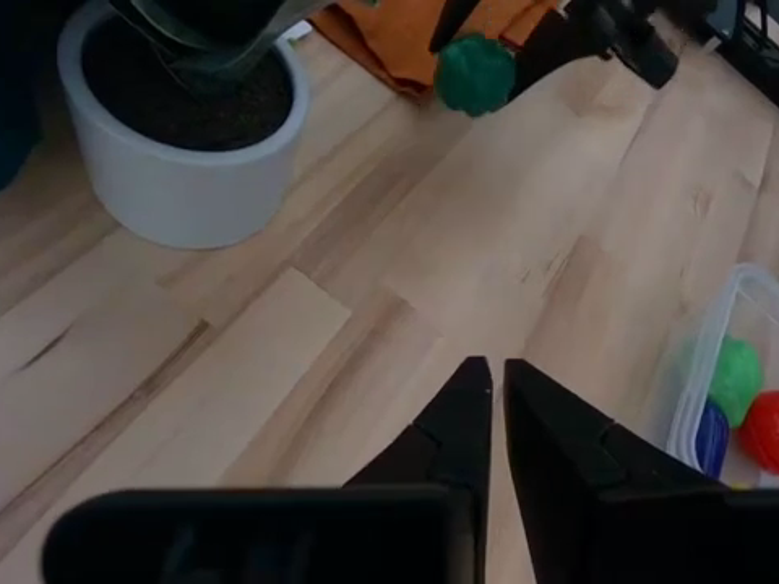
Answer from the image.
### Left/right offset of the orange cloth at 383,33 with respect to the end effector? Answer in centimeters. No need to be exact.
Left by 6 cm

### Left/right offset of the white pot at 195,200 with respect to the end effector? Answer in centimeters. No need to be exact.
Left by 12 cm

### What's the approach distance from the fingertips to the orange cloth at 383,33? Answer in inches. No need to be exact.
12 in

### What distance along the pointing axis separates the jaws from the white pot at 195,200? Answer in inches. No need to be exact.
5 in

